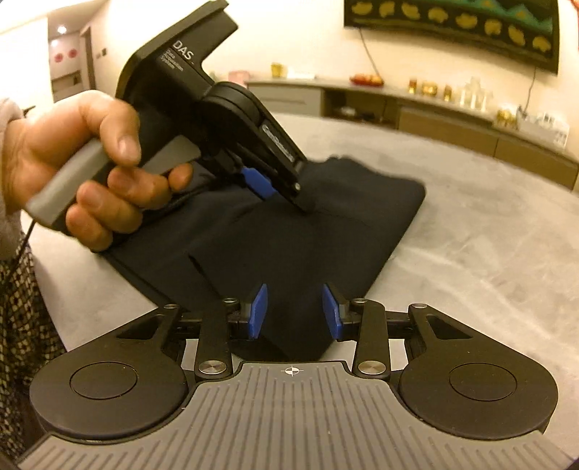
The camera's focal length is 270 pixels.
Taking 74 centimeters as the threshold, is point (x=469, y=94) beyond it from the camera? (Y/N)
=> Y
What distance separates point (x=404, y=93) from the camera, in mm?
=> ~1417 millimeters
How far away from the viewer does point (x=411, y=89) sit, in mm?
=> ~1487 millimeters
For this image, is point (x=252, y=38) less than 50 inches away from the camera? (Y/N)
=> N
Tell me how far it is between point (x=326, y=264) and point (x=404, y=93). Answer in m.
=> ~1.630 meters
